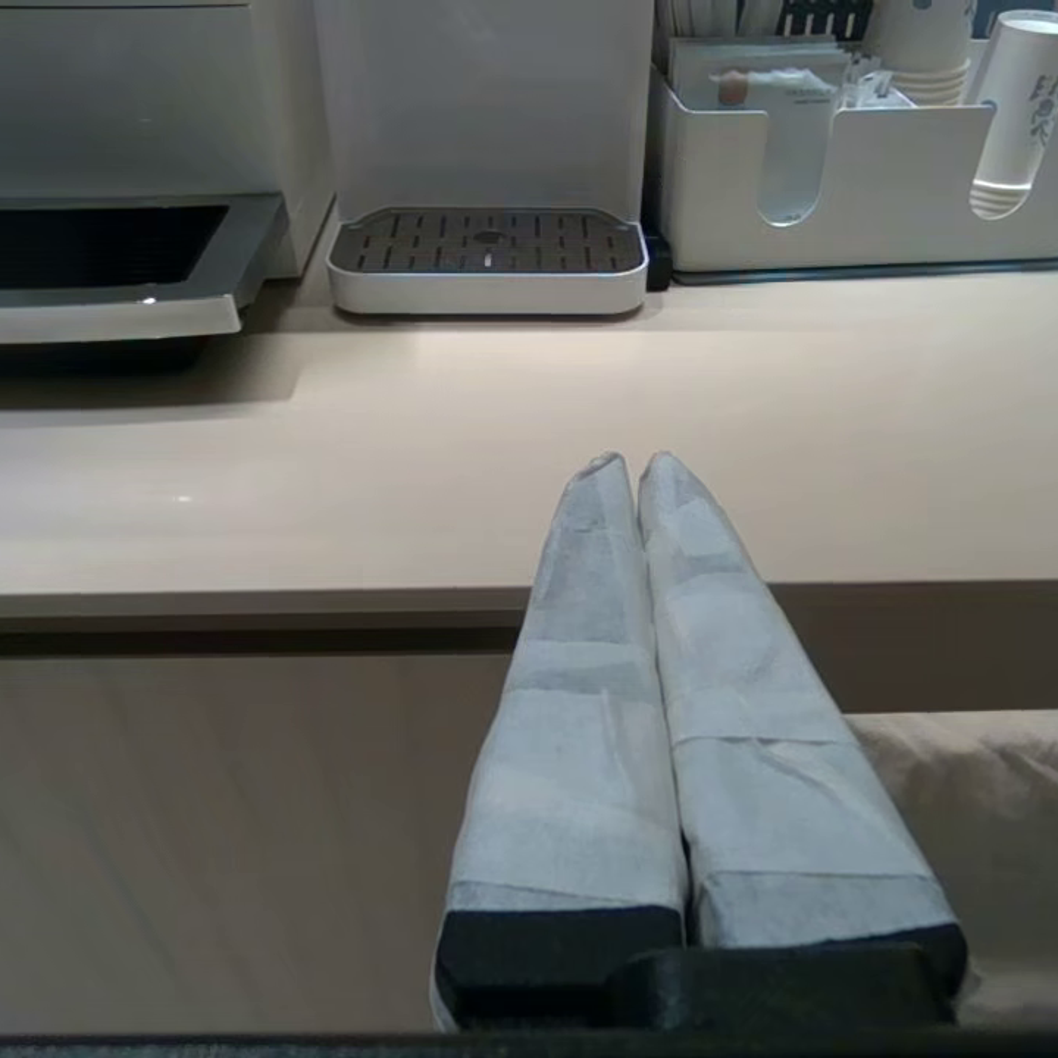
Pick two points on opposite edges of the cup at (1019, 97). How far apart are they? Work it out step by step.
Real span ≈ 5.3 cm
Opposite edges: (974, 79), (1057, 112)
Apparent span = √((1057 - 974)² + (112 - 79)²) = 89 px
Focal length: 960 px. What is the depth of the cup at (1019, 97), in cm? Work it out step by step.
Depth = focal length × real span / apparent span = 960 × 5.3 / 89 = 57.2 cm
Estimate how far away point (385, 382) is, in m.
0.514
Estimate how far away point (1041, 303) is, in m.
0.593
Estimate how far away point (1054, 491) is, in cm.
45.2
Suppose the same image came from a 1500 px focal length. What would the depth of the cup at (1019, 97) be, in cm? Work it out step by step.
Depth = focal length × real span / apparent span = 1500 × 5.3 / 89 = 89.3 cm
